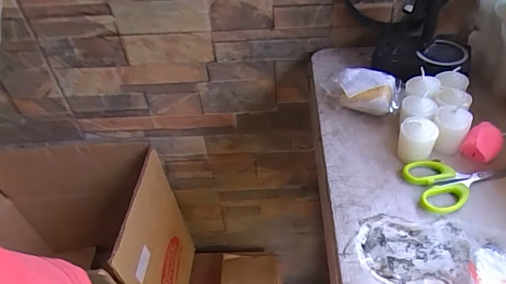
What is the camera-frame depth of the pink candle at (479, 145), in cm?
42.6
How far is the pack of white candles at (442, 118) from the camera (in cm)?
46.0
